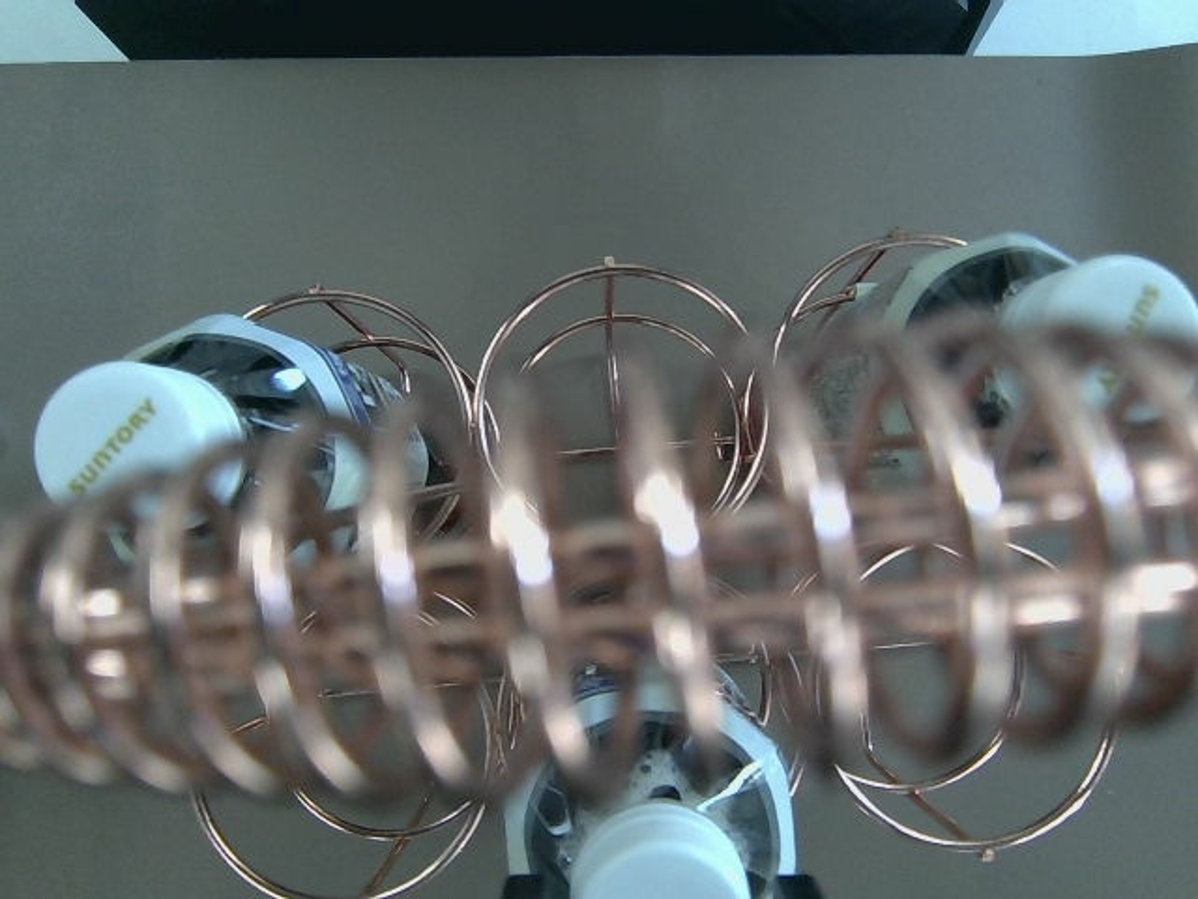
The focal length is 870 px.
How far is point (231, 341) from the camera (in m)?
0.182
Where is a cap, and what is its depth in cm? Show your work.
Position in the image: (126, 420)
Edge pixels: (115, 362), (146, 470)
Span in pixels = √((146 − 115)² + (470 − 362)²) = 112 px
Actual span ≈ 1.9 cm
Distance = focal length × actual span / span in pixels = 870 × 1.9 / 112 = 14.8 cm
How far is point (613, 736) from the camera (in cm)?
17.7
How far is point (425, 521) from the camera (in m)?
0.349
